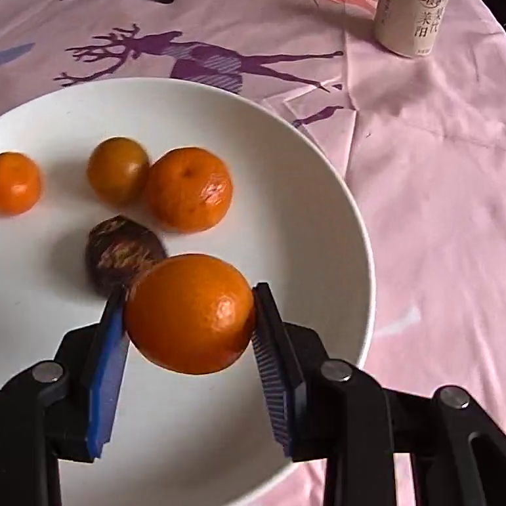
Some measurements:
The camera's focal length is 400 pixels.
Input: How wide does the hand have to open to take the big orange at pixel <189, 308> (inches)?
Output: 1.4 in, roughly.
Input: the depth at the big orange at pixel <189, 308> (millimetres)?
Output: 101 mm, roughly.
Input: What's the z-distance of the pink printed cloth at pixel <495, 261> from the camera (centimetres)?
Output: The pink printed cloth at pixel <495, 261> sits about 19.3 cm away.
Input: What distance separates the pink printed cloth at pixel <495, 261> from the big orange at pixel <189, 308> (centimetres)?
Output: I get 20.6 cm.
